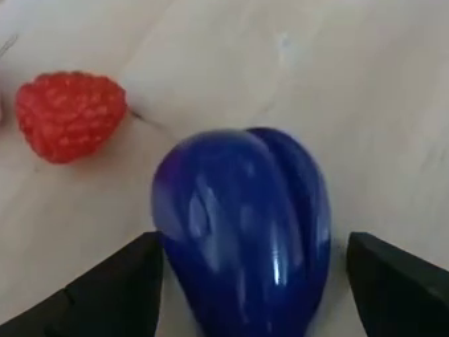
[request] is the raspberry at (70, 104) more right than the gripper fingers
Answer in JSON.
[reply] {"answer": false}
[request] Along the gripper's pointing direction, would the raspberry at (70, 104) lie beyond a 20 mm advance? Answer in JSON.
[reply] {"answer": false}
